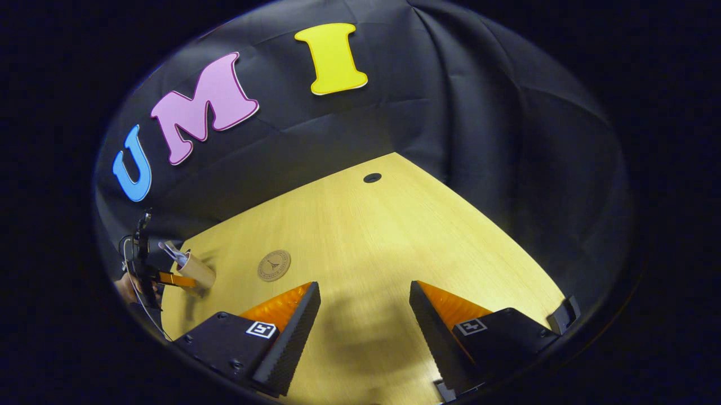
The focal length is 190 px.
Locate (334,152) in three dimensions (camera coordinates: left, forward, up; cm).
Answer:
(8.9, 57.0, 20.7)

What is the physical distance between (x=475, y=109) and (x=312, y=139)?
0.54 meters

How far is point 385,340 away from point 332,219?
0.32 metres

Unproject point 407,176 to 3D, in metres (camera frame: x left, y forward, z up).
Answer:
(-0.130, 0.491, 0.097)

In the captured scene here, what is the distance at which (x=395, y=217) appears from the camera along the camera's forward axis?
1.229 feet

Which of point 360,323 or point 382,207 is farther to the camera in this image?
point 382,207

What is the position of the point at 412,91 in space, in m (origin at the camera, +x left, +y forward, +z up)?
(-0.167, 0.466, 0.432)

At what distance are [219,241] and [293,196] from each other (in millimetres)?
332

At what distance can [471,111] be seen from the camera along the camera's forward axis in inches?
16.81

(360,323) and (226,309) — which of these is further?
(226,309)

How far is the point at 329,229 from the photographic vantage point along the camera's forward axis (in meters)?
0.41

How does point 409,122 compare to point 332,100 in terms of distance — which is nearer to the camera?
point 332,100

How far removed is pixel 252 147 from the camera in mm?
453

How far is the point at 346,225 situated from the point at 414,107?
496mm

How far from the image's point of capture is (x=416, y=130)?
0.58 metres

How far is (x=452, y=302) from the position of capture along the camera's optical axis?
0.10 m

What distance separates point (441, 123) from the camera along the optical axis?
1.796 feet

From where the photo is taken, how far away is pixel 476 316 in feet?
0.24

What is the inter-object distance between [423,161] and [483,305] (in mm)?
601

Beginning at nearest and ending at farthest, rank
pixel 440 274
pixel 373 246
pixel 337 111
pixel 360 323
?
1. pixel 360 323
2. pixel 440 274
3. pixel 373 246
4. pixel 337 111

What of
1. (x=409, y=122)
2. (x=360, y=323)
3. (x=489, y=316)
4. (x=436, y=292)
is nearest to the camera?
(x=489, y=316)

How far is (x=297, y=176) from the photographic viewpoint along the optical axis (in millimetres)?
591

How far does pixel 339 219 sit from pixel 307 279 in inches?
7.08
